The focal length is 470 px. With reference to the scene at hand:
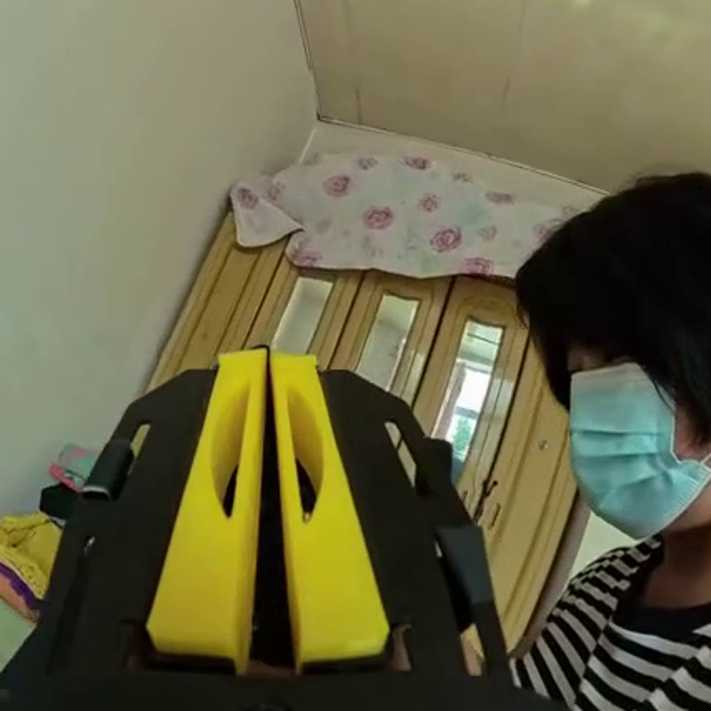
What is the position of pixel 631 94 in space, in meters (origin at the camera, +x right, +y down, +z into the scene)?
(1.364, -1.224, 1.871)

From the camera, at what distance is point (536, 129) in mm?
2380

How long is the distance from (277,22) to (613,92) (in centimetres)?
165.7

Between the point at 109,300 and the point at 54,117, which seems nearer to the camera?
the point at 54,117

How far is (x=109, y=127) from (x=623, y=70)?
216.1 cm

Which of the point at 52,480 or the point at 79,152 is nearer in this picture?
the point at 79,152

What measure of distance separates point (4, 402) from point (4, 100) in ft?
2.882

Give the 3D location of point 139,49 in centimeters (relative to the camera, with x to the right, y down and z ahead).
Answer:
(-65.6, -101.1, 122.8)

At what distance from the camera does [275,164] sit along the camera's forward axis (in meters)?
2.545

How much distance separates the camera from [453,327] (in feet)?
6.612

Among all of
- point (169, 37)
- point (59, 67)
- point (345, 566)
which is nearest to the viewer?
point (345, 566)

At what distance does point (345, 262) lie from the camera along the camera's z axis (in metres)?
1.991

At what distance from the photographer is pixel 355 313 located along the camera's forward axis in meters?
2.040

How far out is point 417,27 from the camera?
6.576 ft

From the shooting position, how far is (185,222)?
1.877m

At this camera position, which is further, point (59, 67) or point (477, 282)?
point (477, 282)

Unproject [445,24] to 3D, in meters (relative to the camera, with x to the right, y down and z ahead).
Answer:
(0.489, -1.566, 1.933)

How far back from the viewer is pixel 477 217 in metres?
1.941

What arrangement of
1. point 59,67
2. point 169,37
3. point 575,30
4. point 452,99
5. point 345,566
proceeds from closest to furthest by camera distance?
point 345,566 → point 59,67 → point 169,37 → point 575,30 → point 452,99

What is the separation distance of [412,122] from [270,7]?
114.9 centimetres

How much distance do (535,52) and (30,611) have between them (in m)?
2.838

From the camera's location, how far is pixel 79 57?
1.014 metres

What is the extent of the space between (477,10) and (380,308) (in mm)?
1453
